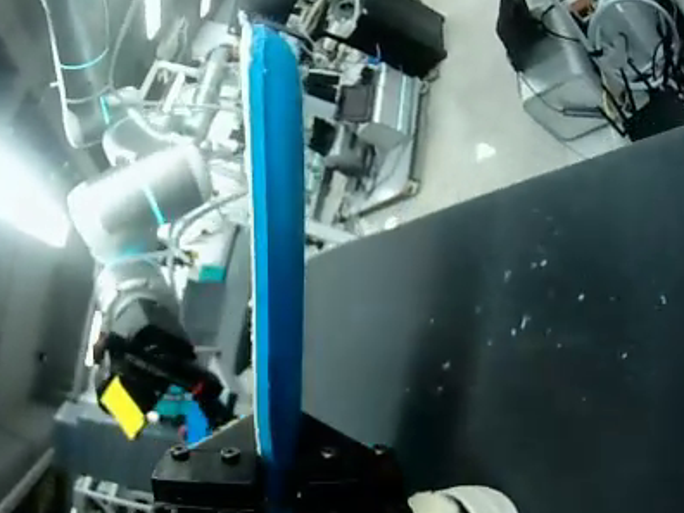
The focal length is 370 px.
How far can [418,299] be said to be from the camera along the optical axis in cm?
32.9

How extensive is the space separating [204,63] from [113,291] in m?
1.821

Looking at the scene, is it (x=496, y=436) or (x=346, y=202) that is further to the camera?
(x=346, y=202)

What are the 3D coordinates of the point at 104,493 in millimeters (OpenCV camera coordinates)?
(-2417, 2515, 2646)

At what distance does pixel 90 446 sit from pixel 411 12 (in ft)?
9.821

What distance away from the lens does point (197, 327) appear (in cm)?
211.3

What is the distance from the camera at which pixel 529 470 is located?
0.163m

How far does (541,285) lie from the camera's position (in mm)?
205

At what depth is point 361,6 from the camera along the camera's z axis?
165.7 cm

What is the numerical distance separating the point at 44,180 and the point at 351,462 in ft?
12.882

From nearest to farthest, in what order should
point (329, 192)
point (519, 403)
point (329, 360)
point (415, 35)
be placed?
point (519, 403)
point (329, 360)
point (415, 35)
point (329, 192)

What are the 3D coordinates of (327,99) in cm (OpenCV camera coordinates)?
(-6.1, -97.6, 212.7)

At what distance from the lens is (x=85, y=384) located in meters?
3.820

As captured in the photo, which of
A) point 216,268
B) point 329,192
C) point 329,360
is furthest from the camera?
point 329,192

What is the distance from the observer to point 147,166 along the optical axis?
1.267 ft

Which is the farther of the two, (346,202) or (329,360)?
(346,202)

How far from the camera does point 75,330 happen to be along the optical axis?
3.730 metres

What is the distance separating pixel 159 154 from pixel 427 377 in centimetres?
39.1

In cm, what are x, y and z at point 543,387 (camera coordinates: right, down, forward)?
(12.0, 7.1, 18.0)

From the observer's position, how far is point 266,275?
0.066m

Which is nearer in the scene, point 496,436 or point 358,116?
point 496,436

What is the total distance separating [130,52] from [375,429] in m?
4.915

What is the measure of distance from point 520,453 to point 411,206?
5.721 ft
